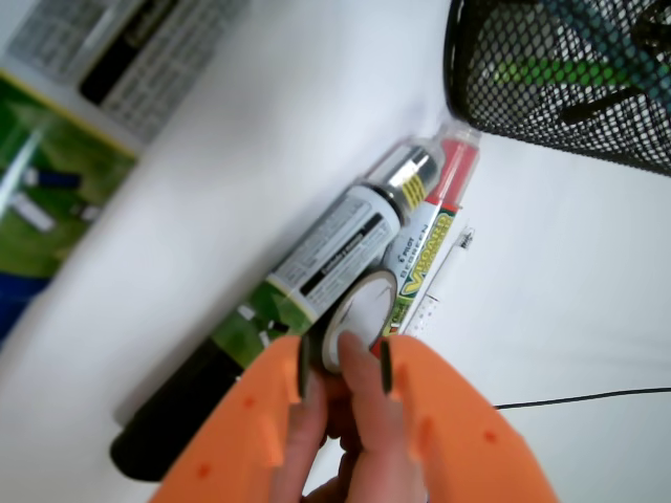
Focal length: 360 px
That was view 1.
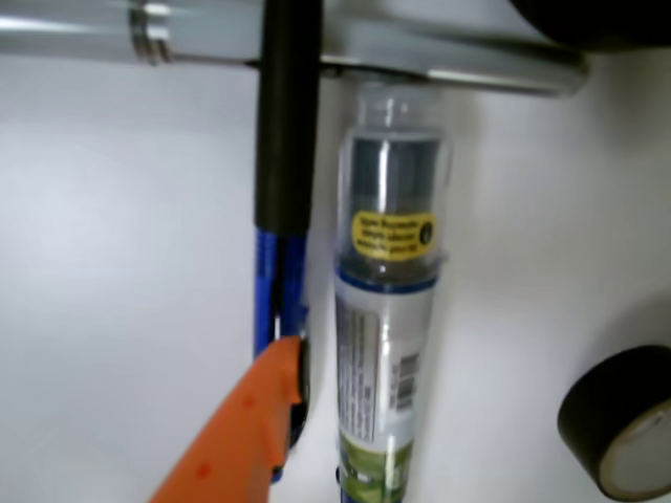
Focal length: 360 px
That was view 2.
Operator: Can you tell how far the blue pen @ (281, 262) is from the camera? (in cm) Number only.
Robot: 7.1
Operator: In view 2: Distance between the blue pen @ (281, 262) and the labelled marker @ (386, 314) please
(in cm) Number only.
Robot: 2.3
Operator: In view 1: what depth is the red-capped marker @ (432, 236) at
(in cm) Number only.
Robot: 15.2
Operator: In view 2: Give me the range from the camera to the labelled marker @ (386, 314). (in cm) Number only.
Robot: 6.6
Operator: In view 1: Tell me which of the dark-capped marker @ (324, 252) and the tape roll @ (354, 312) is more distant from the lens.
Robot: tape roll
